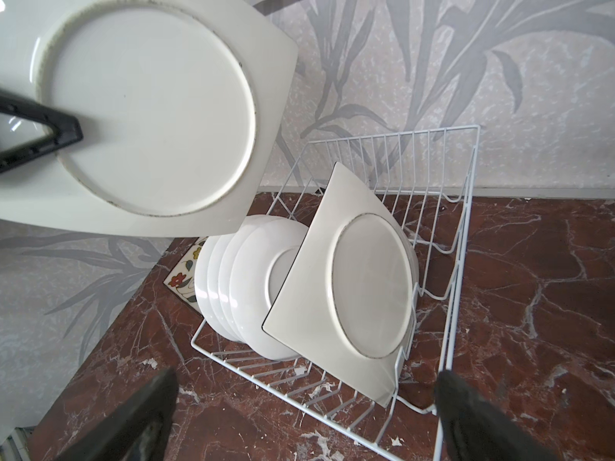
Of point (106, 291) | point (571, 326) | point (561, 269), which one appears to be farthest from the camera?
point (106, 291)

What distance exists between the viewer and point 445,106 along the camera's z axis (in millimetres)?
437

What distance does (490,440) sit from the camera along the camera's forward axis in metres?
0.066

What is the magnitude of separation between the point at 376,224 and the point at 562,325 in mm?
263

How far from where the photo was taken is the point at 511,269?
1.285 ft

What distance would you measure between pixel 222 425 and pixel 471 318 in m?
0.409

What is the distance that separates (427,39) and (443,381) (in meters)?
0.441

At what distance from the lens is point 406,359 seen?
13.54 inches

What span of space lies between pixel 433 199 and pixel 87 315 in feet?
2.907

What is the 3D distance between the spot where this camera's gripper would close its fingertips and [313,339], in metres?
0.162

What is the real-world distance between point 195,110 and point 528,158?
524 millimetres

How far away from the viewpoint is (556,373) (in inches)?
12.15

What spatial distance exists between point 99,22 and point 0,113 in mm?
80

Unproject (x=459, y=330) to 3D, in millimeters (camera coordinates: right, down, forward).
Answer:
(213, 132, 370)

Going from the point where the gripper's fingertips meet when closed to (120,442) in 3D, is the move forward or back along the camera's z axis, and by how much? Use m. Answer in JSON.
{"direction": "back", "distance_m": 0.029}

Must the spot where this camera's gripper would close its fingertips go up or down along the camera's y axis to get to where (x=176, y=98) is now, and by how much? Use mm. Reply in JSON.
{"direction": "up", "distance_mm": 144}

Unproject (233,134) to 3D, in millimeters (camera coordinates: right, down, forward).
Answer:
(-62, -75, 216)

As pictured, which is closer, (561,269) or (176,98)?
(176,98)

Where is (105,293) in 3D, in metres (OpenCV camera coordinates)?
(-0.558, 0.162, 0.701)

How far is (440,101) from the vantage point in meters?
0.434

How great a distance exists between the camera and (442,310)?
0.392 metres

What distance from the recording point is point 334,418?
36.1 centimetres

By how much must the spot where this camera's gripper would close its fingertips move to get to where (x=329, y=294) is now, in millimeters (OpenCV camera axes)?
(25, 9, 166)

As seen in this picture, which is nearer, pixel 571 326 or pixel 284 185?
pixel 571 326

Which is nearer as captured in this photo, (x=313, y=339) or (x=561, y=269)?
(x=313, y=339)

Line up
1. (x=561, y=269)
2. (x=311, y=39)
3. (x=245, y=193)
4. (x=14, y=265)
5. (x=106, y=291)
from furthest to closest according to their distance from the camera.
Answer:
(x=106, y=291) → (x=14, y=265) → (x=311, y=39) → (x=561, y=269) → (x=245, y=193)

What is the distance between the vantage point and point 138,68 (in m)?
0.182
